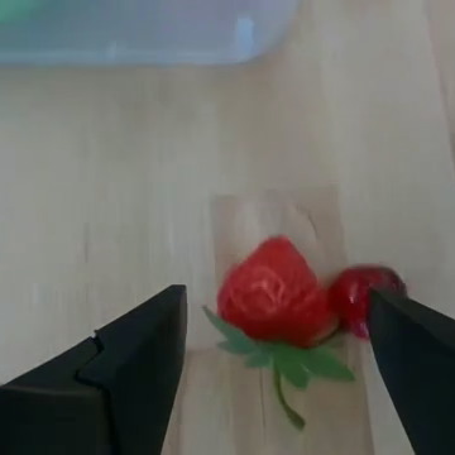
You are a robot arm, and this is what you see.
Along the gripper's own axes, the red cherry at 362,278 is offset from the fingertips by 0.026m to the right, 0.001m up and 0.013m forward.
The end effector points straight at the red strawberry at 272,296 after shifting 0.002m to the left and 0.003m up.
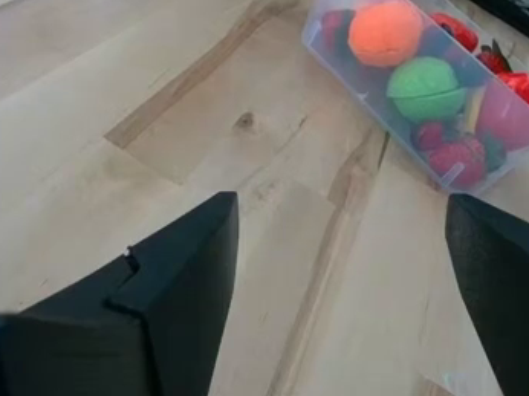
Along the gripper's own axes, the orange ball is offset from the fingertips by 0.043m to the right, 0.011m up and 0.206m forward.
